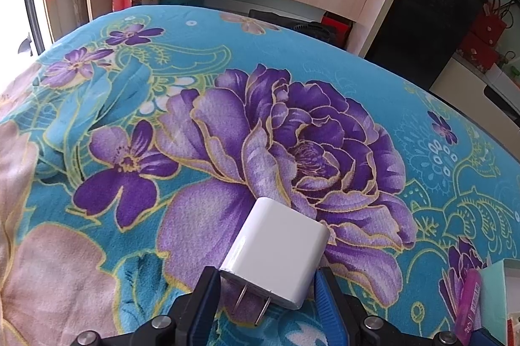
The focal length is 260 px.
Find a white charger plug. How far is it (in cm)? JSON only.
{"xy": [274, 255], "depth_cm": 11.7}
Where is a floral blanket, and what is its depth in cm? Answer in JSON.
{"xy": [115, 173], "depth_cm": 13.7}
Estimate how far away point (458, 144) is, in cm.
23.2
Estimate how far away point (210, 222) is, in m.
0.139
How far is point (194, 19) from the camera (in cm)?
25.0
